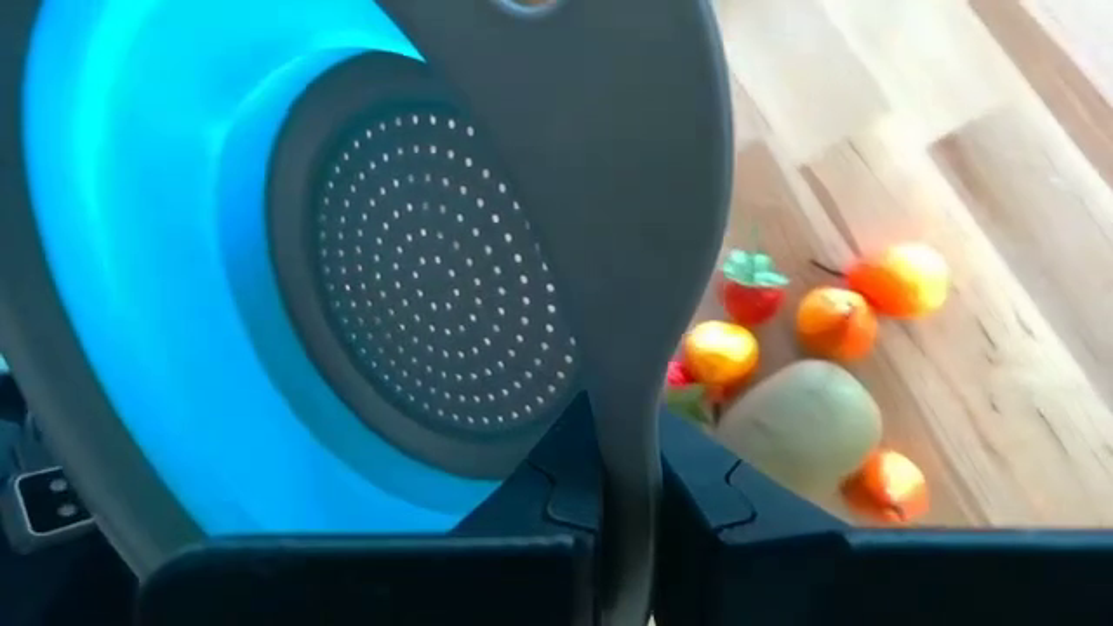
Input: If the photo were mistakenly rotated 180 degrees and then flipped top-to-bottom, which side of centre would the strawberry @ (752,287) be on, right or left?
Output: left
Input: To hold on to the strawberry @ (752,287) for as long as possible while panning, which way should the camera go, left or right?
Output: right
